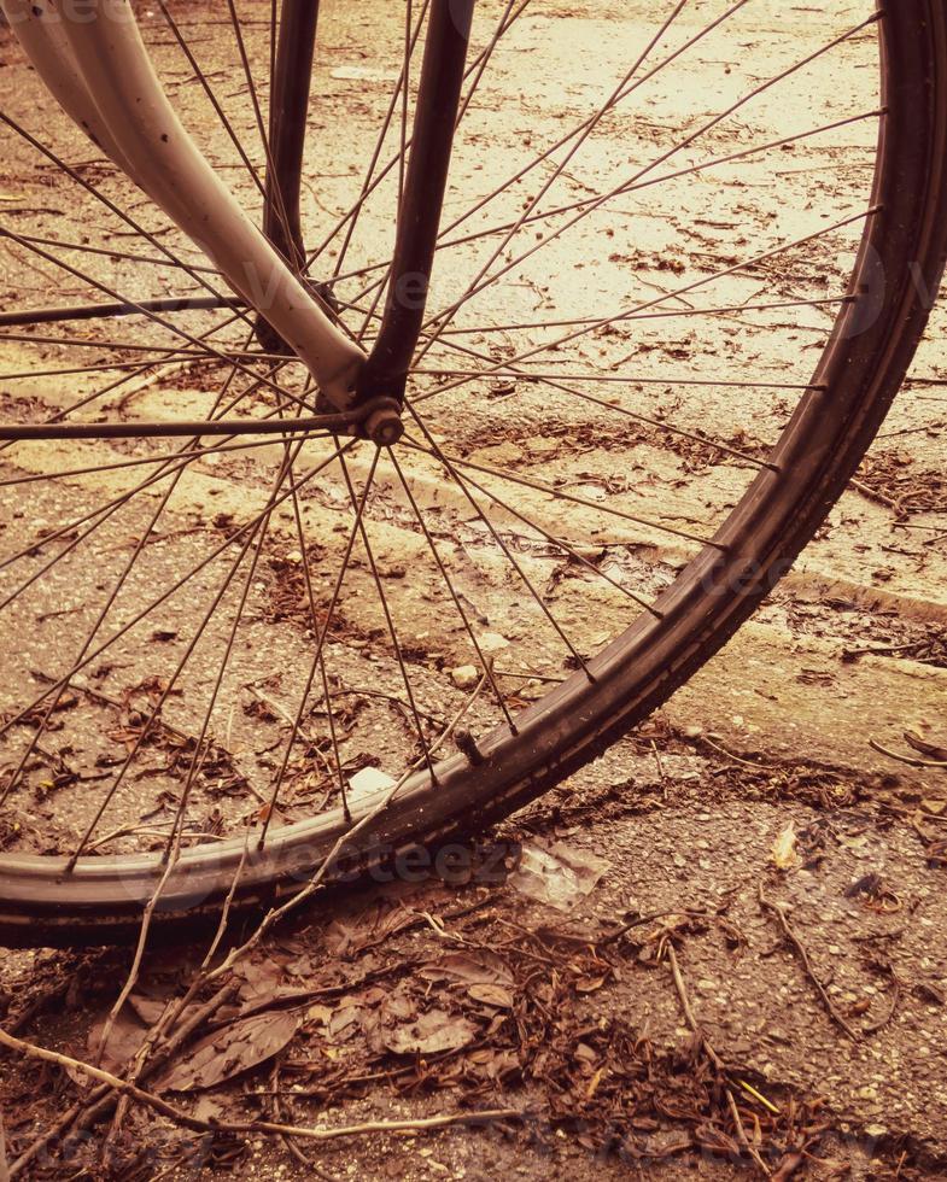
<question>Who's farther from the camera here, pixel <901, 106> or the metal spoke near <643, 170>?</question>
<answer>metal spoke near <643, 170></answer>
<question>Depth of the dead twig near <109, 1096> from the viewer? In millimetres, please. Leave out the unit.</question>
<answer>753</answer>
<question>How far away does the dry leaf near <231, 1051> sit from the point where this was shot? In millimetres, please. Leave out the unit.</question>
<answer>786</answer>
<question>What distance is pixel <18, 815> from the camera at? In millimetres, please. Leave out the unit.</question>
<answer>898</answer>
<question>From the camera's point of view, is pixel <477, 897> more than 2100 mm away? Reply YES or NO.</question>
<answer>NO</answer>
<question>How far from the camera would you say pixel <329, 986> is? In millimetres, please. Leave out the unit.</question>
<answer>810</answer>
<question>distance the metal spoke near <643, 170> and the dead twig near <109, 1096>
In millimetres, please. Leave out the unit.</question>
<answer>514</answer>
